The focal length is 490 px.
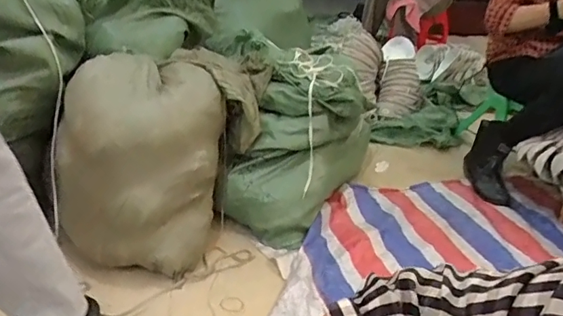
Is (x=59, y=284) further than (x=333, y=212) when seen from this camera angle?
No

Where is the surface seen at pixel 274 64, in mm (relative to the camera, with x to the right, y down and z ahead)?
(-20, -269, 1392)

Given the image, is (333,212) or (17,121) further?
(333,212)

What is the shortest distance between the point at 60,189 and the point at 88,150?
0.180 meters

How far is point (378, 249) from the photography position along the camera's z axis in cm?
122.0

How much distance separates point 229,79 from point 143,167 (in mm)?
366

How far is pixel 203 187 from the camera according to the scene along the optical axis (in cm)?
116.2

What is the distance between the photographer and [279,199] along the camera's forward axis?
50.56 inches

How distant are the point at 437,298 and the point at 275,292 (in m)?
0.811

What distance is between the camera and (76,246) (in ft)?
3.814

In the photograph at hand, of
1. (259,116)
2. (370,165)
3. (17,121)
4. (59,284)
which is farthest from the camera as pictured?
(370,165)

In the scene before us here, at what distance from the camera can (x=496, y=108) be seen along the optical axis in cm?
158.3

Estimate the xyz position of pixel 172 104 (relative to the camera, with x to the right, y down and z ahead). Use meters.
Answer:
(-0.241, -0.118, 1.076)

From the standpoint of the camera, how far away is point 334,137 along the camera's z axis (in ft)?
4.382

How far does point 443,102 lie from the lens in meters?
1.760

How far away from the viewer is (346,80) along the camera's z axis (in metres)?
1.299

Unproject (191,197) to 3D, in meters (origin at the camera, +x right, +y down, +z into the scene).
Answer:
(-0.212, 0.094, 1.150)

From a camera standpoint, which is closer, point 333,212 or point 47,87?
point 47,87

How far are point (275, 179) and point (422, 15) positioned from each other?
116.5 centimetres

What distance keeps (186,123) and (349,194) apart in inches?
20.68

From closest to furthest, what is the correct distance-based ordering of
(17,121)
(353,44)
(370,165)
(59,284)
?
1. (59,284)
2. (17,121)
3. (370,165)
4. (353,44)

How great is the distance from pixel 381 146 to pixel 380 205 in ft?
1.066

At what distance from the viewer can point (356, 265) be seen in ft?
3.923
